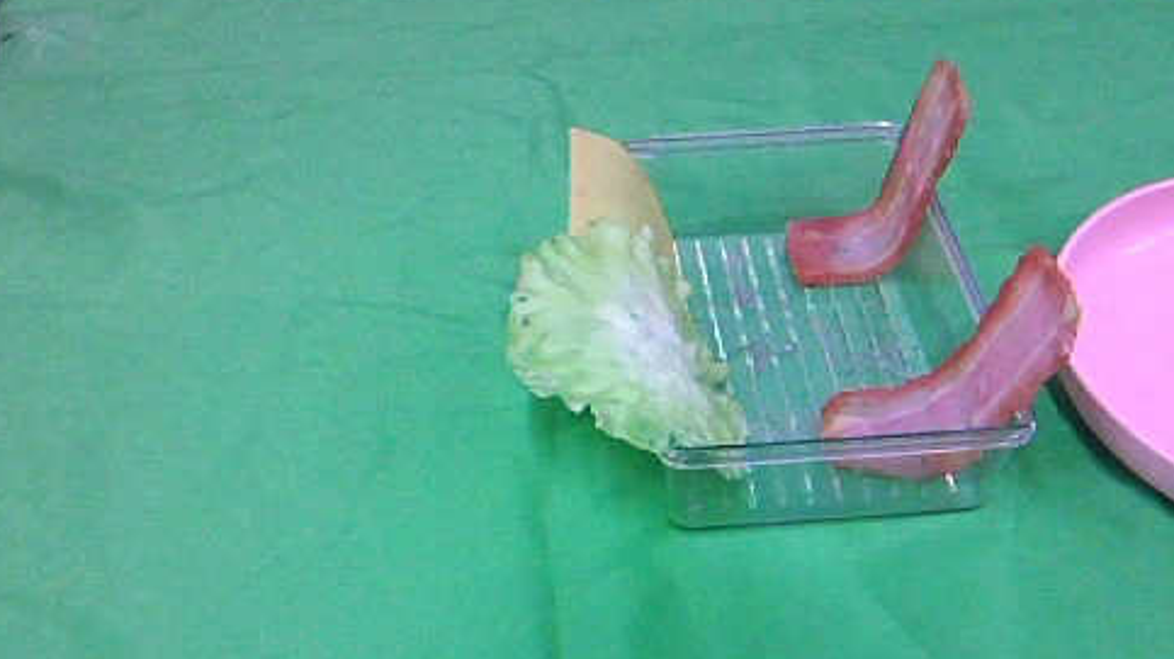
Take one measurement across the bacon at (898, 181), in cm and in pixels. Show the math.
Real span ≈ 10.2 cm
Edges: (808, 283), (971, 102)
Apparent span = √((971 − 808)² + (283 − 102)²) = 244 px
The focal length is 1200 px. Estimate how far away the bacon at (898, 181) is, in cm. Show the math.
Distance = focal length × real span ÷ apparent span = 1200 × 10.2 ÷ 244 = 50.2 cm
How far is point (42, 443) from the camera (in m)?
0.480
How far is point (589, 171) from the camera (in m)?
0.499
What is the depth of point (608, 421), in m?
0.414
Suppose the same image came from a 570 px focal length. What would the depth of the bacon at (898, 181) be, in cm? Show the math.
Distance = focal length × real span ÷ apparent span = 570 × 10.2 ÷ 244 = 23.8 cm
